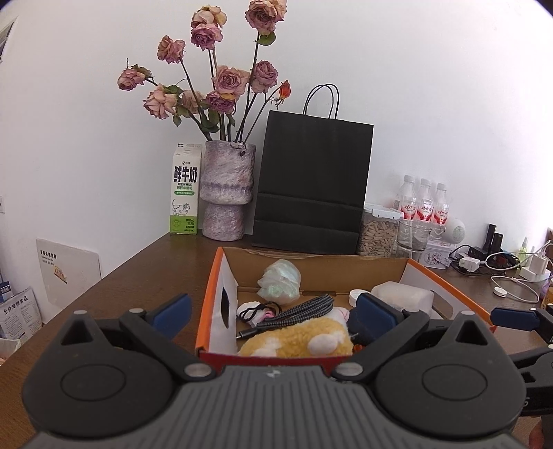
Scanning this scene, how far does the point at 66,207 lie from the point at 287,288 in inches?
36.07

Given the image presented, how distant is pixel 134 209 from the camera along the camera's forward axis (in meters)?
0.733

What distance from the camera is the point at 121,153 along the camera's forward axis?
2.266ft

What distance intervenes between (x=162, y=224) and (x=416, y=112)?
844 mm

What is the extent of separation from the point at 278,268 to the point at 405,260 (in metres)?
0.239

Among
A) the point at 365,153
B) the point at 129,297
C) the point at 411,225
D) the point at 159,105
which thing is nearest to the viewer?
the point at 129,297

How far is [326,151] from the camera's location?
0.570 metres

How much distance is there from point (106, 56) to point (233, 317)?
951mm

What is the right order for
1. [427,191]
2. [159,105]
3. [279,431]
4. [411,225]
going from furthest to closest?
[427,191], [411,225], [159,105], [279,431]

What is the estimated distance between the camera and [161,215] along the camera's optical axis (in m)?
0.733

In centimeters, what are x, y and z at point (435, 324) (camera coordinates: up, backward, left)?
(-3.7, -8.3, -6.3)

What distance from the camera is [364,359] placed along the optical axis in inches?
2.54

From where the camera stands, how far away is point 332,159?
57.2 centimetres

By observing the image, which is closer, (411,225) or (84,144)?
(411,225)

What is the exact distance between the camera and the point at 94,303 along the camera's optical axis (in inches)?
11.45

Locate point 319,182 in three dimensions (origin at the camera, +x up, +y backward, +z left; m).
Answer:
(0.113, -0.585, -0.105)

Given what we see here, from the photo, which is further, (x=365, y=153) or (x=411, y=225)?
(x=411, y=225)

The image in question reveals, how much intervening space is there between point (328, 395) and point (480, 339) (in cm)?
6.3

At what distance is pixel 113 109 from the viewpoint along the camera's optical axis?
655 mm

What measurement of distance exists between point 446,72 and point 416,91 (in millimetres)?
168

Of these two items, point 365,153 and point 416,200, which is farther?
point 416,200

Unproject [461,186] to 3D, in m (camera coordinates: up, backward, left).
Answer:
(0.146, -0.671, -0.609)

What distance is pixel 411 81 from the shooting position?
605 mm
